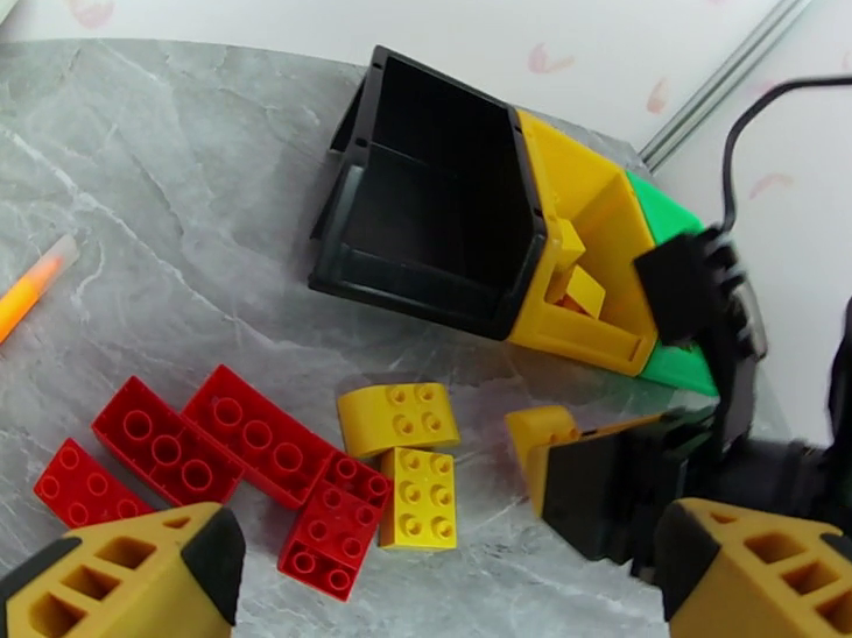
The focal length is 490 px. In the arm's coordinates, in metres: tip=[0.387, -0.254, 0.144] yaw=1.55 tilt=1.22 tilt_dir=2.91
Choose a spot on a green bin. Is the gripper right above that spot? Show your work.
Green bin: pixel (664, 214)
Going straight down, the gripper lands at: (312, 572)
Offset right in the picture ≈ 0.273 m
Offset up in the picture ≈ 0.321 m
Picture right, in the arm's axes = (cos(yaw), sin(yaw)) = (cos(1.55), sin(1.55)) = (0.021, 1.000)
Picture up, in the arm's axes = (-sin(yaw), cos(yaw)) = (-1.000, 0.021)
Move = offset right × picture right + offset up × picture up = 0.273 × (0.021, 1.000) + 0.321 × (-1.000, 0.021) = (-0.315, 0.280) m
Target = tip + move = (0.387, -0.254) + (-0.315, 0.280) = (0.072, 0.026) m
Distance to move = √((-0.315)² + 0.280²) = 0.421 m
Lined up (within 0.02 m)? 0.421 ≥ 0.02, so no
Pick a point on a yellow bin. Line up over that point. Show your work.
Yellow bin: pixel (577, 338)
Going straight down, the gripper lands at: (312, 572)
Offset right in the picture ≈ 0.144 m
Offset up in the picture ≈ 0.153 m
Picture right, in the arm's axes = (cos(yaw), sin(yaw)) = (cos(1.55), sin(1.55)) = (0.021, 1.000)
Picture up, in the arm's axes = (-sin(yaw), cos(yaw)) = (-1.000, 0.021)
Move = offset right × picture right + offset up × picture up = 0.144 × (0.021, 1.000) + 0.153 × (-1.000, 0.021) = (-0.150, 0.147) m
Target = tip + move = (0.387, -0.254) + (-0.150, 0.147) = (0.237, -0.107) m
Distance to move = √((-0.150)² + 0.147²) = 0.210 m
Already lined up (within 0.02 m)? 0.210 ≥ 0.02, so no
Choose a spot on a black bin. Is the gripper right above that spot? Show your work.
Black bin: pixel (442, 163)
Going straight down, the gripper lands at: (312, 572)
Offset right in the picture ≈ 0.058 m
Offset up in the picture ≈ 0.308 m
Picture right, in the arm's axes = (cos(yaw), sin(yaw)) = (cos(1.55), sin(1.55)) = (0.021, 1.000)
Picture up, in the arm's axes = (-sin(yaw), cos(yaw)) = (-1.000, 0.021)
Move = offset right × picture right + offset up × picture up = 0.058 × (0.021, 1.000) + 0.308 × (-1.000, 0.021) = (-0.307, 0.064) m
Target = tip + move = (0.387, -0.254) + (-0.307, 0.064) = (0.080, -0.190) m
Distance to move = √((-0.307)² + 0.064²) = 0.314 m
Lined up (within 0.02 m)? 0.314 ≥ 0.02, so no
